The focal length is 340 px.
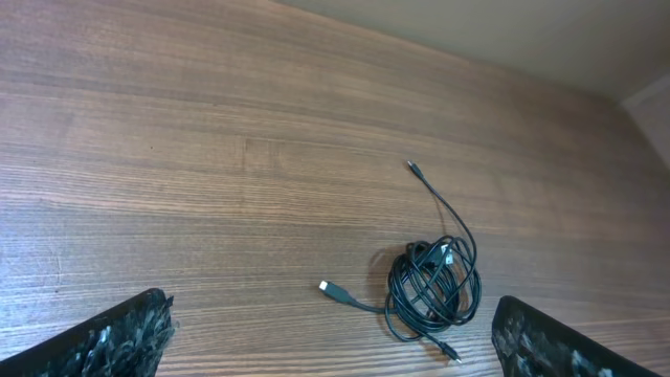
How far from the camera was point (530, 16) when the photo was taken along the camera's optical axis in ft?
2.059

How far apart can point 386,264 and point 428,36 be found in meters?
0.476

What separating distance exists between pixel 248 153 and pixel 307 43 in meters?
0.231

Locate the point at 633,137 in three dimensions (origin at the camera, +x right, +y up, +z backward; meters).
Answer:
(0.707, 0.123, -0.796)

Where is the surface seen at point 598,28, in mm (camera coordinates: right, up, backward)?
(524, 320, -670)

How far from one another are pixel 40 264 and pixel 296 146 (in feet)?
0.841

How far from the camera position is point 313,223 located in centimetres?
36.0

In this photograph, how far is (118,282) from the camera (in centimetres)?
26.8

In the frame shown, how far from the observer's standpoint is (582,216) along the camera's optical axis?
55.4 centimetres

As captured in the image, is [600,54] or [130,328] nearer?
[130,328]

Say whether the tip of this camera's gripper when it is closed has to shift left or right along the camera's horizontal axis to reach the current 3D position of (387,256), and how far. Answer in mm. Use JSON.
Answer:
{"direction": "right", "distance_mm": 59}

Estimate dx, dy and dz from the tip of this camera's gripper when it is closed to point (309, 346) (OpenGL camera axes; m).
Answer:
(-0.022, -0.104, -0.203)

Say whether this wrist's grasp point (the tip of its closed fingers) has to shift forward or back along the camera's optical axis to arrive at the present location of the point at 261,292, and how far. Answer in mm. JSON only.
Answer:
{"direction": "forward", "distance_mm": 210}

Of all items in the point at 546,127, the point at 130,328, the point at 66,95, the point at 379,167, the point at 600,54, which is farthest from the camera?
the point at 600,54

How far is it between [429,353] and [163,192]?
30.2 centimetres

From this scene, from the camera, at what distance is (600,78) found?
0.796m

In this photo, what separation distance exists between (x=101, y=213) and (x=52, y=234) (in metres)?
0.035

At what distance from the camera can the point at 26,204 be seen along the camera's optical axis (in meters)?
0.271

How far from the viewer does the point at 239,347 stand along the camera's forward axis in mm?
277

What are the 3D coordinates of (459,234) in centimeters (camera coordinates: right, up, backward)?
(15.7, -5.7, -43.1)

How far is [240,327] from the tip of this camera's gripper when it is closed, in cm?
22.1

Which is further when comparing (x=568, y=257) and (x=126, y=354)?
(x=568, y=257)

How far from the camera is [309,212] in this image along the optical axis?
0.366m

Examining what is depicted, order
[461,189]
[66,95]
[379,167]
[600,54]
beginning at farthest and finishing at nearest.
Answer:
[600,54]
[461,189]
[379,167]
[66,95]

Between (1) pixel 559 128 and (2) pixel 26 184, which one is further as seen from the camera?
(1) pixel 559 128

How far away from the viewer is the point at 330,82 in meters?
0.484

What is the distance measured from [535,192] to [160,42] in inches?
22.62
